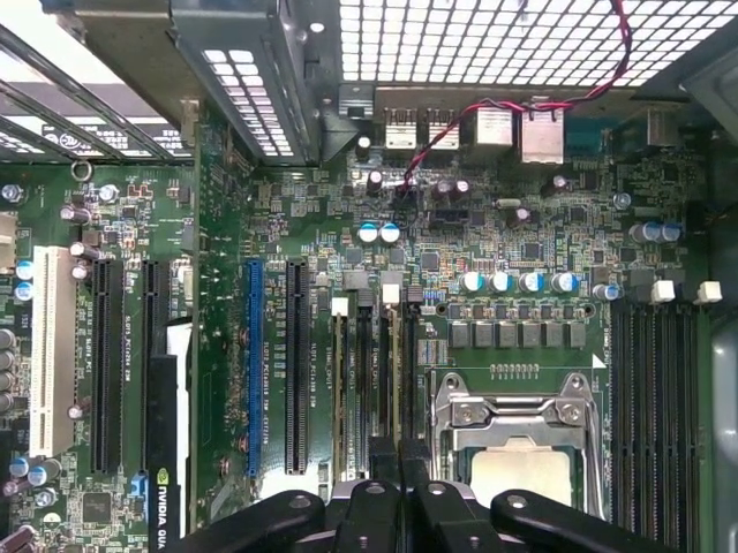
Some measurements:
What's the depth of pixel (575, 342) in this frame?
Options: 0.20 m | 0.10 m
0.20 m
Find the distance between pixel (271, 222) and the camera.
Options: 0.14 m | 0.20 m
0.20 m
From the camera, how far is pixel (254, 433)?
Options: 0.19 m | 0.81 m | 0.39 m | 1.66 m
0.19 m
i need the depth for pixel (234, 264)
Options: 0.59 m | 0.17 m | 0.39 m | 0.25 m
0.17 m
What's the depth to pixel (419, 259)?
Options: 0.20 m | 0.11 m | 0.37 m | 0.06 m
0.20 m
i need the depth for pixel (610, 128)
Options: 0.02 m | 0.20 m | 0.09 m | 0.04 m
0.20 m
